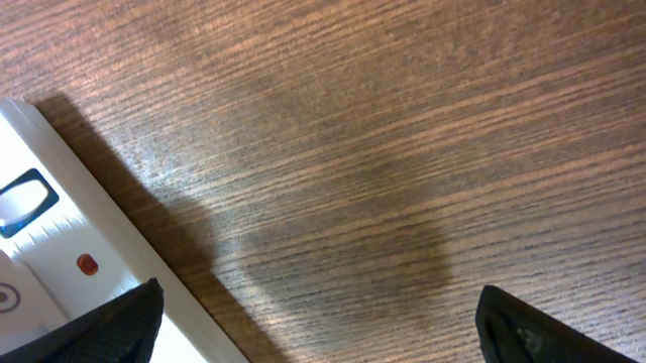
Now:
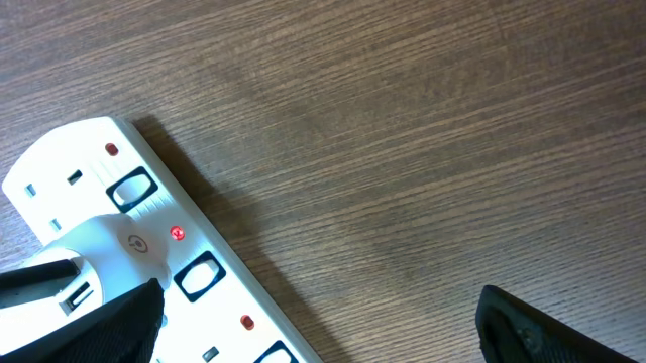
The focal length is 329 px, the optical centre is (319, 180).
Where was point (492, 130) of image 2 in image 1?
[559, 110]
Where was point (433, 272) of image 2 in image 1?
[459, 323]
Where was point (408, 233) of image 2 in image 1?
[423, 266]
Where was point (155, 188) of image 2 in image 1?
[55, 199]
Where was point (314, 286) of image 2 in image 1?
[288, 336]
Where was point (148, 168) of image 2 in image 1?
[45, 171]
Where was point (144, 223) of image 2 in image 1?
[38, 254]
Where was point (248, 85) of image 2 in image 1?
[189, 47]
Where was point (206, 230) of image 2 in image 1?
[134, 259]
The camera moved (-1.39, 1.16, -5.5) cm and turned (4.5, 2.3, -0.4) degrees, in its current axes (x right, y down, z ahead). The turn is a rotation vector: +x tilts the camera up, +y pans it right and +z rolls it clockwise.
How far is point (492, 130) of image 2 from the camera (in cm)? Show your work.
In image 1: (559, 110)
Lens distortion: small
With the camera's turn undone = (559, 110) rotated by (-4.5, -2.3, 0.4) degrees = (537, 140)
Parallax in x = 537 - 492 = 45 px
Pixels from centre = 537 - 319 = 218 px
Depth = (focal length × move right - pixels from centre × move ahead) / parallax = (329 × (-1.39) - 218 × (-5.5)) / 45 = (-457.31 - (-1199)) / 45 = 741.69 / 45 = 16.5 cm
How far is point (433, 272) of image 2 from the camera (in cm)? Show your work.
In image 1: (459, 323)
Lens distortion: small
With the camera's turn undone = (459, 323) rotated by (-4.5, -2.3, 0.4) degrees = (448, 353)
Parallax in y = 353 - 272 = 81 px
Pixels from centre = 353 - 180 = 173 px
Depth = (focal length × move down - pixels from centre × move ahead) / parallax = (329 × 1.16 - 173 × (-5.5)) / 81 = (381.64 - (-951.5)) / 81 = 1333.14 / 81 = 16.5 cm
